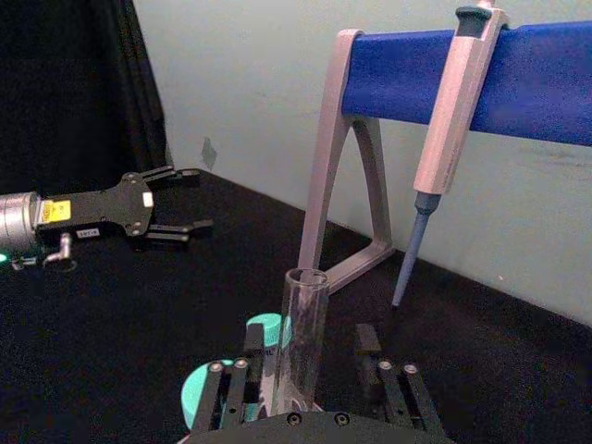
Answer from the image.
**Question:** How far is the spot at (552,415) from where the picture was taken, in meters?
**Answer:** Looks like 0.276 meters.

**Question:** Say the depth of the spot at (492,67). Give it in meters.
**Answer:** Approximately 0.240 meters.

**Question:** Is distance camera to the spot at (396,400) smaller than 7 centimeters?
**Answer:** Nope

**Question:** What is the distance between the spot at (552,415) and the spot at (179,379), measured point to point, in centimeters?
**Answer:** Approximately 30.2 centimeters.

